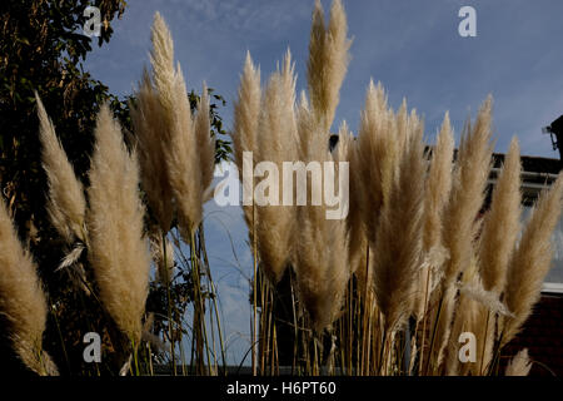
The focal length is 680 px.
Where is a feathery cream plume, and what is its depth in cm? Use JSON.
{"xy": [462, 219], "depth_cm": 142.6}
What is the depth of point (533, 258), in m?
1.49
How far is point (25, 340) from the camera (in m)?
1.38
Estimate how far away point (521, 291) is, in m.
1.50
